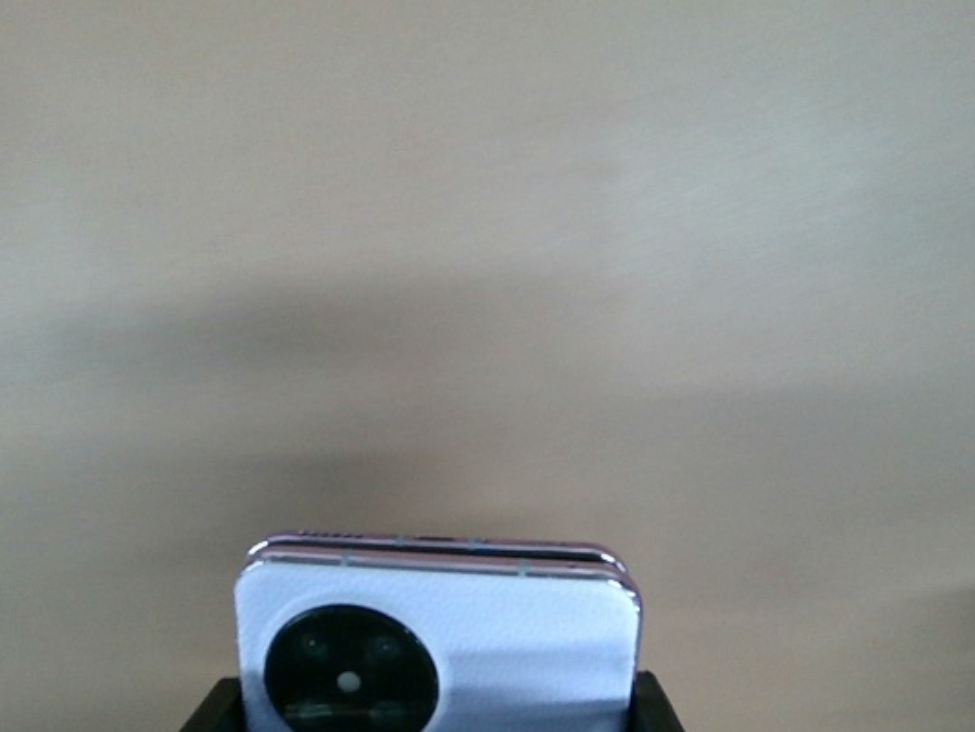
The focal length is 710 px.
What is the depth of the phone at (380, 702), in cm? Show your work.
Real size ≈ 7.2 cm
Opposite edges: (244, 702), (629, 702)
Size in the image = 629 - 244 = 385 px
Depth = focal length × real size / size in the image = 710 × 7.2 / 385 = 13.3 cm
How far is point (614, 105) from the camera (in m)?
0.254
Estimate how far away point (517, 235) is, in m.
0.264
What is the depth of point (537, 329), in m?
0.271
